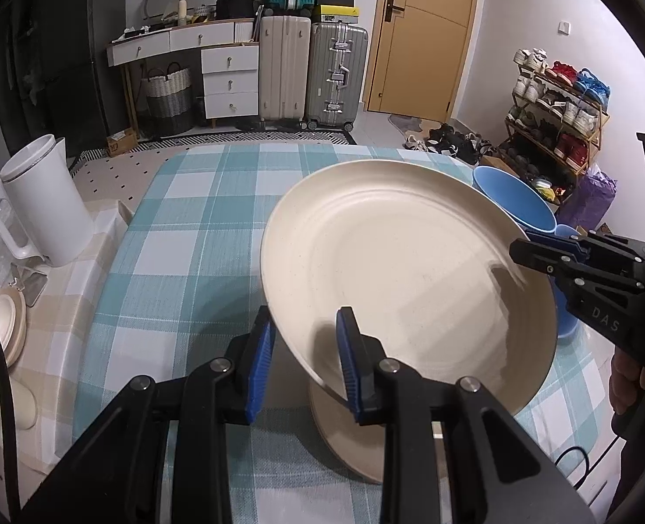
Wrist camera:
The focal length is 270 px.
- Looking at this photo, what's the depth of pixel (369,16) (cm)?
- 165.6 cm, roughly.
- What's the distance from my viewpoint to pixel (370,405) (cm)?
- Depth: 6.9 cm.
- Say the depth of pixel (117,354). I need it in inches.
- The depth is 9.4 in.
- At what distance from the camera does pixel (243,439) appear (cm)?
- The depth is 21.5 cm.
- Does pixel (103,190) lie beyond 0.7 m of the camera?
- Yep.
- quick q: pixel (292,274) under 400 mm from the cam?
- Yep.
